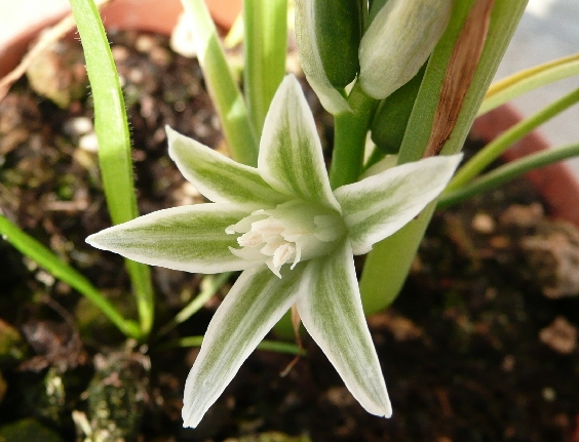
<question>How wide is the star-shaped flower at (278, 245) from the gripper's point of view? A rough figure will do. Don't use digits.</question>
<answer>Five centimetres.</answer>
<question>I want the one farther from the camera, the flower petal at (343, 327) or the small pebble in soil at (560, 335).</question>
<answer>The small pebble in soil.</answer>
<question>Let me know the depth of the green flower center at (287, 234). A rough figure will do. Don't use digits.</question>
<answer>Ten centimetres.</answer>
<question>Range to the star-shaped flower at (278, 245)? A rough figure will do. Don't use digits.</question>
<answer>Ten centimetres.</answer>
